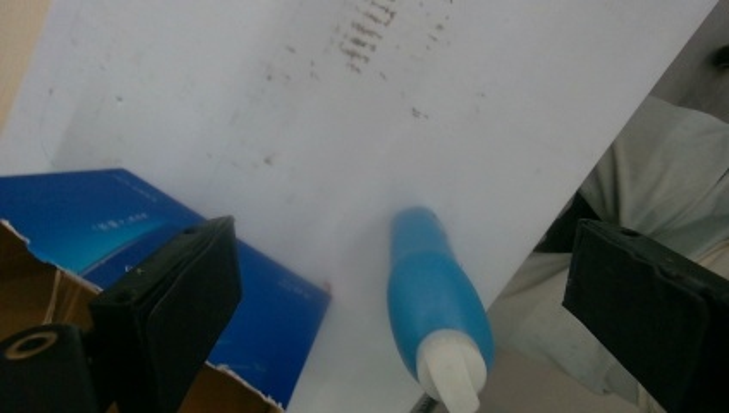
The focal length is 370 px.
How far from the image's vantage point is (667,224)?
1.533 ft

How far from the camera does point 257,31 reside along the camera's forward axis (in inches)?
13.17

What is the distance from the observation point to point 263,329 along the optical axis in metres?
0.271

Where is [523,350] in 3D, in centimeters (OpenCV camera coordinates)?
(22.2, 20.0, 51.9)

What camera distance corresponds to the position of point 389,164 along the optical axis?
0.348 metres

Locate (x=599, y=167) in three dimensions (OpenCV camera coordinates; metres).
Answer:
(0.300, -0.050, 0.475)

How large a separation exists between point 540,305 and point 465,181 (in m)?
0.263

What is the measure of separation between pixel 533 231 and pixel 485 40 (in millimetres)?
178

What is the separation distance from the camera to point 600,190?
19.41 inches

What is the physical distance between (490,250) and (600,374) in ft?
0.934

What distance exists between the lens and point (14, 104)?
36.2 cm

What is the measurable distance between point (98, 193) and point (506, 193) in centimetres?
35.2

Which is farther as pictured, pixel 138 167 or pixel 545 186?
pixel 138 167

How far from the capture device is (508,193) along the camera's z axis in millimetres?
345

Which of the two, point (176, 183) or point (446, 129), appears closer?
point (446, 129)

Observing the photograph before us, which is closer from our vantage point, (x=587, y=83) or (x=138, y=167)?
(x=587, y=83)

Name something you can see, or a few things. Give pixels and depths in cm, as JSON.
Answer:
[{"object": "white cap", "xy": [449, 363], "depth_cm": 17.5}, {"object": "blue cardboard box", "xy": [129, 233], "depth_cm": 27.8}]

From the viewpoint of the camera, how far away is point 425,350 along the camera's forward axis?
0.185 meters
